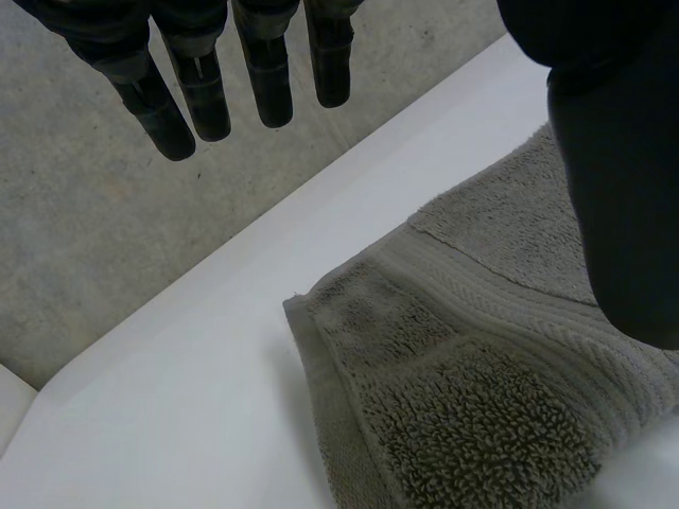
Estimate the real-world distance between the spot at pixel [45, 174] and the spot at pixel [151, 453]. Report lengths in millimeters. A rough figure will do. Approximately 427 mm.
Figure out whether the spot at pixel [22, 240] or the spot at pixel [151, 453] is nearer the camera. That would be the spot at pixel [151, 453].
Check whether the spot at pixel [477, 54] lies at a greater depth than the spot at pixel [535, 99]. yes
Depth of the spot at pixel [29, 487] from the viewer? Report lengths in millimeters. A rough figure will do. I'd estimate 337 mm.
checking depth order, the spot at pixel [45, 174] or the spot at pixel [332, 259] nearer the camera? The spot at pixel [332, 259] is nearer the lens.
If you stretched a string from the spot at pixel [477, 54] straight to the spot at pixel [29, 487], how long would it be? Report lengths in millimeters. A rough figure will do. It comes to 810 mm.
